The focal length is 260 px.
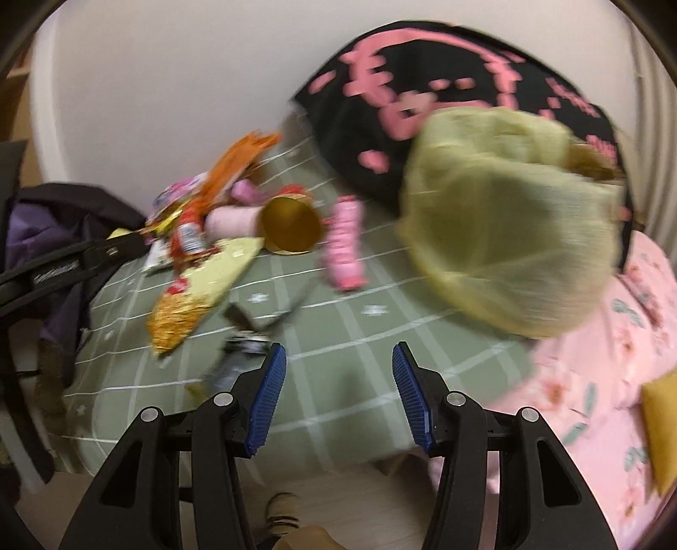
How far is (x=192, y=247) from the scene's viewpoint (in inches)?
9.31

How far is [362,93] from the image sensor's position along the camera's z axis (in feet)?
1.066

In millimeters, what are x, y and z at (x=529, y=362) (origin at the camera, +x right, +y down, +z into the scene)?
(155, 63, 164)

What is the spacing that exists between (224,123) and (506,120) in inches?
16.25

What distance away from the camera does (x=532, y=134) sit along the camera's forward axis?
192 millimetres

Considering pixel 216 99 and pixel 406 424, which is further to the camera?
pixel 216 99

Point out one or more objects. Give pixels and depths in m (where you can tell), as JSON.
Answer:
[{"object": "yellow cushion", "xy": [662, 423]}, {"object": "bin", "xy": [508, 220], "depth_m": 0.148}, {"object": "pink floral bed", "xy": [614, 339]}, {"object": "pink ridged bottle", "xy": [345, 243], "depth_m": 0.257}, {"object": "yellow chip bag", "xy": [199, 292], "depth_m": 0.210}]

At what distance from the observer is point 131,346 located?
0.196 m

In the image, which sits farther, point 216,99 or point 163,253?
point 216,99

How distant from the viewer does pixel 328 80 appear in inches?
11.52

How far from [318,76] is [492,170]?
0.320 m

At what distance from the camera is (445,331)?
0.193 meters

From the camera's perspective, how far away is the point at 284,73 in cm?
32.2

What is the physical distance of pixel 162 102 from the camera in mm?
285

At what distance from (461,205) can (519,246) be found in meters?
0.052

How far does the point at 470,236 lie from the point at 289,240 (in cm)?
18.9

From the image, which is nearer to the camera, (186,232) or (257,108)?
(186,232)

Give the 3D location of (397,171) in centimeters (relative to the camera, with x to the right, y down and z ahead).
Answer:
(7.8, -14.7, 31.6)
